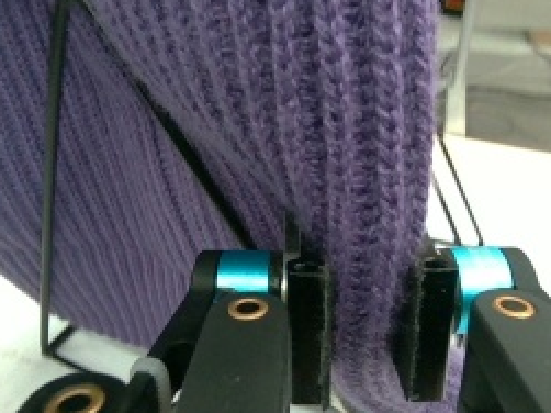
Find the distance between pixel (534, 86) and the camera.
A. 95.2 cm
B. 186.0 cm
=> B. 186.0 cm
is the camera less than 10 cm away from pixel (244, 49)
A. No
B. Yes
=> B. Yes
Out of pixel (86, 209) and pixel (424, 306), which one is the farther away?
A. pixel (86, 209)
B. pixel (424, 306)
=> A. pixel (86, 209)
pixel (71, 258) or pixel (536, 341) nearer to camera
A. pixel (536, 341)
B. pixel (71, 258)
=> A. pixel (536, 341)
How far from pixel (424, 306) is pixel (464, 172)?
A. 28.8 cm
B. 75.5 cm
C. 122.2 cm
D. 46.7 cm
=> A. 28.8 cm
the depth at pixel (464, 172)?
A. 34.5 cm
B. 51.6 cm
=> A. 34.5 cm
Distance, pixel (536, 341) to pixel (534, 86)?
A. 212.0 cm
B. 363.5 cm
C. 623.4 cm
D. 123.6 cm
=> A. 212.0 cm
